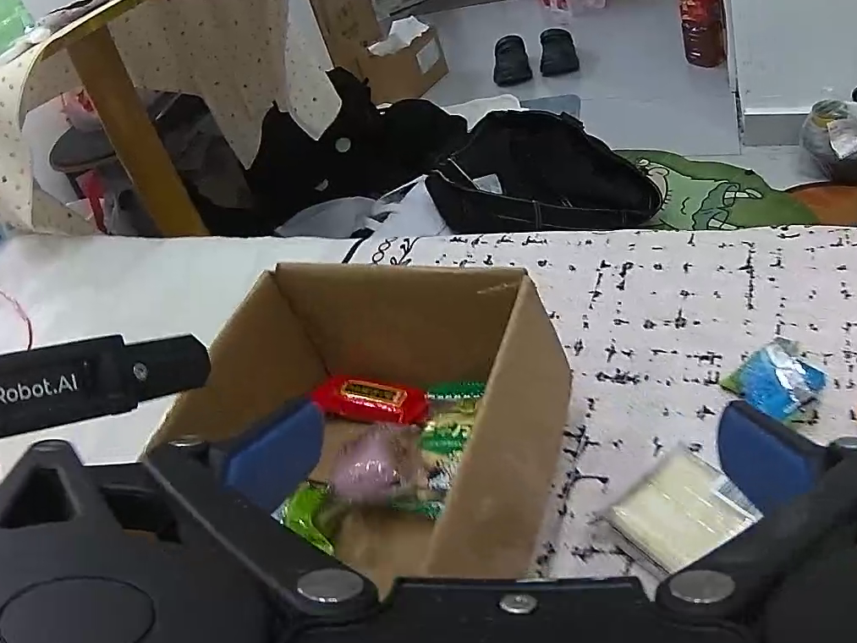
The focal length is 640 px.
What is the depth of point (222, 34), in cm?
102.2
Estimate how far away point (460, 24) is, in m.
2.48
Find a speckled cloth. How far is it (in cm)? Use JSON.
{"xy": [653, 315], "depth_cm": 38.1}
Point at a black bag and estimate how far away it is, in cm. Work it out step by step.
Position in the image: (559, 178)
Edges: (430, 174), (637, 168)
Size in the image = √((637 - 430)² + (174 - 168)²) = 207 px
Real size ≈ 37.9 cm
Distance = focal length · real size / size in the image = 640 · 37.9 / 207 = 117.2 cm
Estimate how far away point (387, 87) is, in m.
1.83
